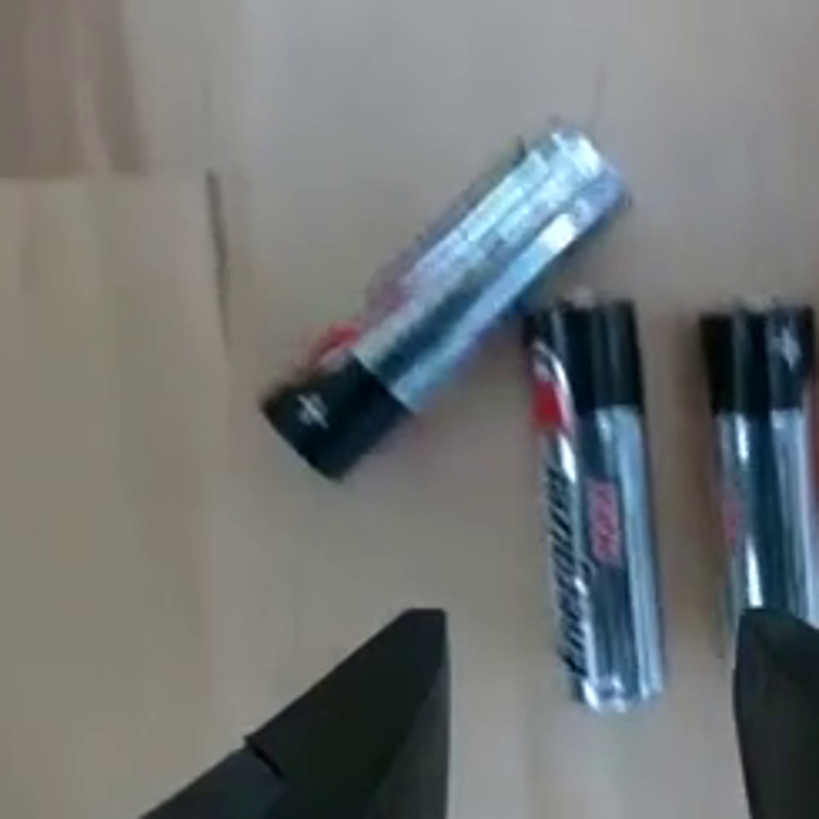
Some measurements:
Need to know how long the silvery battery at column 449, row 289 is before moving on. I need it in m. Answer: Approximately 0.049 metres.
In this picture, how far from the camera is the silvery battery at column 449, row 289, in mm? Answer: The depth is 125 millimetres.
